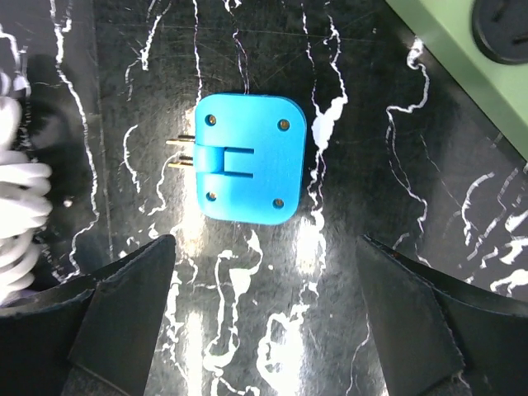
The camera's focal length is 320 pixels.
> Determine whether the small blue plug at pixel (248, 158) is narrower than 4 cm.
No
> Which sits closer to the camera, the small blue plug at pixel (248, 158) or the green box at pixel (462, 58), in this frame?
green box
